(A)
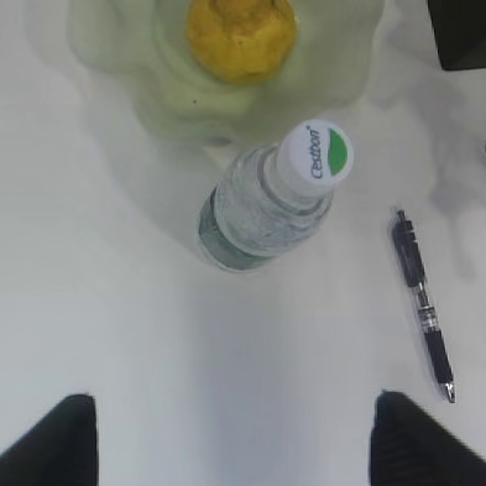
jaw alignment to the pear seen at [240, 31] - 5 millimeters right, then 79 millimeters up
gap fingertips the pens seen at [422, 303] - 365 millimeters
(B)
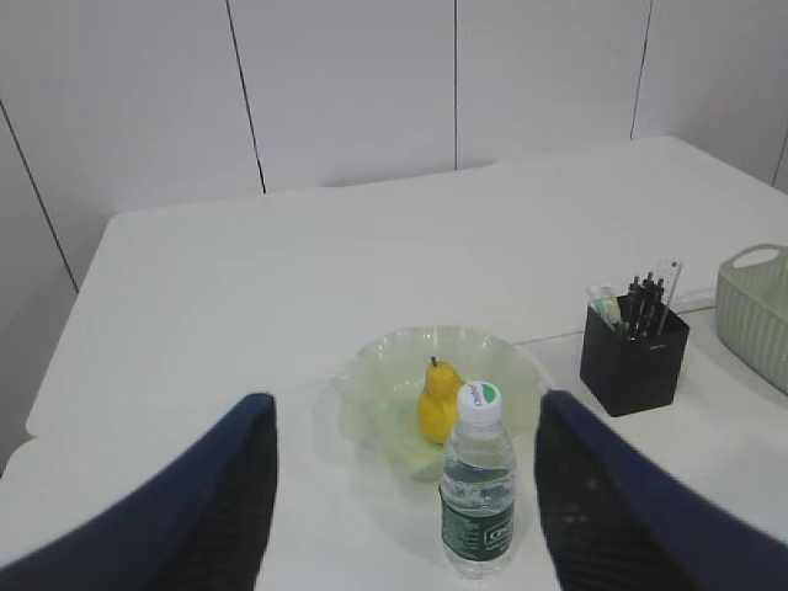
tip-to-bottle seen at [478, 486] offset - 58 millimeters right, then 238 millimeters down, then 266 millimeters forward
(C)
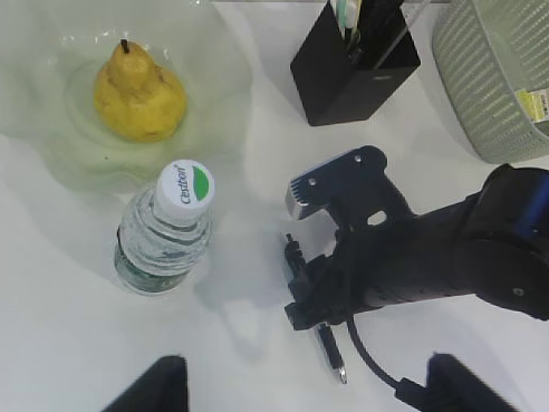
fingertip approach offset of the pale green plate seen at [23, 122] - 336 millimeters
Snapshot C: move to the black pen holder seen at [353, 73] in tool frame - 43 millimeters right, then 44 millimeters up, then 404 millimeters forward
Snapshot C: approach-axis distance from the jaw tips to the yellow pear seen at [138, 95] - 351 millimeters
